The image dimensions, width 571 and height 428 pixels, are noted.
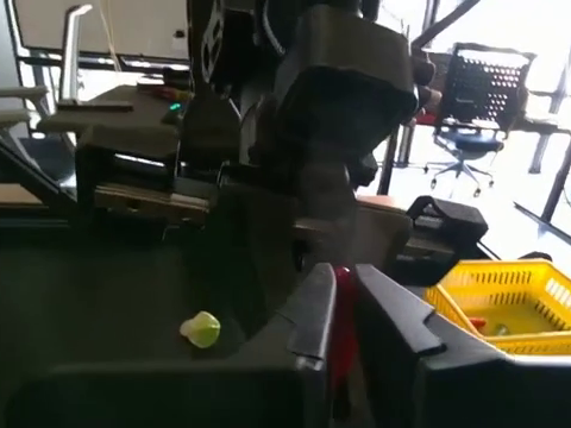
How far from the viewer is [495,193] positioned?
11.597 ft

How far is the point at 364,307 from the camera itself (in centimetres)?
8.8

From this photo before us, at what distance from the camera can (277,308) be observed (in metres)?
0.141

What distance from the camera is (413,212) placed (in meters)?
0.182

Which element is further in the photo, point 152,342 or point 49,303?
point 49,303

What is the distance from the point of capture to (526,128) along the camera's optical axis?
8.328 feet

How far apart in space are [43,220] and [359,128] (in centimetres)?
46.9

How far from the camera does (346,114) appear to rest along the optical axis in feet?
0.531

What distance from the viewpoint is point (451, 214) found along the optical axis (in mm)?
179

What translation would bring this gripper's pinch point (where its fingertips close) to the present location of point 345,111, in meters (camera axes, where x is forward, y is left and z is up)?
(0.052, -0.007, 0.062)

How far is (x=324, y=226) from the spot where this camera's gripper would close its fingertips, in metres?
0.052

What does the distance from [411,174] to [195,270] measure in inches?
143.41

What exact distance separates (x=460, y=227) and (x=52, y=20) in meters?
2.542

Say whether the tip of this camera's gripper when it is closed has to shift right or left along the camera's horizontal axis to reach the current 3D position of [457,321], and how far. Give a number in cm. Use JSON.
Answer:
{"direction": "right", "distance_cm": 12.6}

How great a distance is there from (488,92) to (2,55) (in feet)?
8.951

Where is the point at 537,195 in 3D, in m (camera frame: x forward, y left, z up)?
(3.401, -2.328, 0.171)

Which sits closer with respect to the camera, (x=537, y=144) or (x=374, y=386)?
(x=374, y=386)

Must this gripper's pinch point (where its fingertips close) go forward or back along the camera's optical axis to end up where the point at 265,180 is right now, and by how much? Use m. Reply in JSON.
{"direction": "forward", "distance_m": 0.067}

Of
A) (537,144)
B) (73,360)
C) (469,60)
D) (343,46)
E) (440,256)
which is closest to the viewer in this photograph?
(343,46)

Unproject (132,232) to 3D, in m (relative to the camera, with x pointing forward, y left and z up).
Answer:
(0.515, 0.197, -0.024)

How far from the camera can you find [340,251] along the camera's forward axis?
156 mm

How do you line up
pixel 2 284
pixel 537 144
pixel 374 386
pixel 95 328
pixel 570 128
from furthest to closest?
1. pixel 537 144
2. pixel 570 128
3. pixel 2 284
4. pixel 95 328
5. pixel 374 386

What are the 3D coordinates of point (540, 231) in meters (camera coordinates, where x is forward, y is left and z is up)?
(2.921, -2.030, -0.137)

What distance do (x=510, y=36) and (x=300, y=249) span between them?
4.387 metres

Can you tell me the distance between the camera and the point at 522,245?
8.735 feet

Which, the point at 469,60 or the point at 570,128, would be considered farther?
the point at 570,128

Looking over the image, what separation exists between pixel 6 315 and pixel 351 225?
0.352 m
